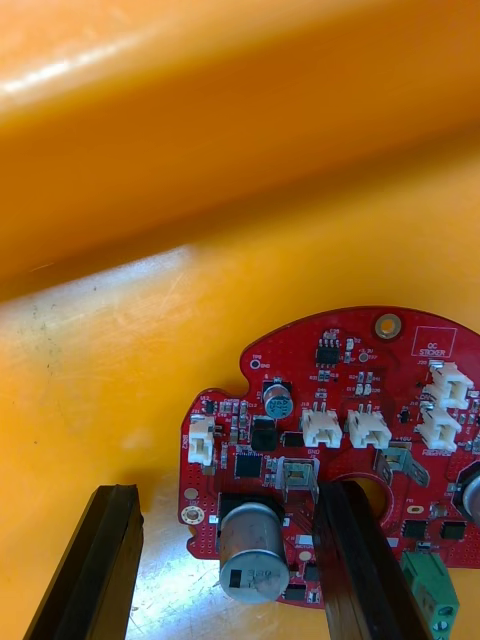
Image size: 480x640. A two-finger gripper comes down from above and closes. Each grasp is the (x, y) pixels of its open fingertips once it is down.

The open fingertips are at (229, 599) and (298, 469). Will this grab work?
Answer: Yes

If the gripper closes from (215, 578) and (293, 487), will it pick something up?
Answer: Yes

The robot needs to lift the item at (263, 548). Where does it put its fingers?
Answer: [[175, 535], [329, 530]]

